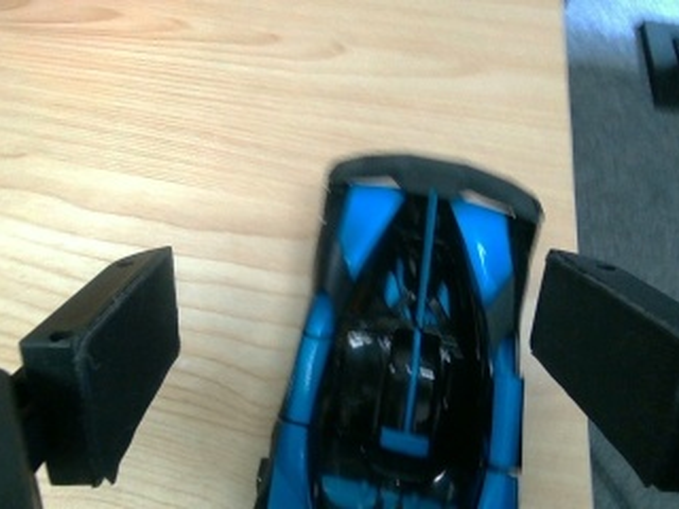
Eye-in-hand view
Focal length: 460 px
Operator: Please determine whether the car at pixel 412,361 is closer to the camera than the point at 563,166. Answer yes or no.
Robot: Yes.
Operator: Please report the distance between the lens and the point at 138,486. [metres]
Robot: 0.132 m.
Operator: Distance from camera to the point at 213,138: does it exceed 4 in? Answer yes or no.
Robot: Yes.
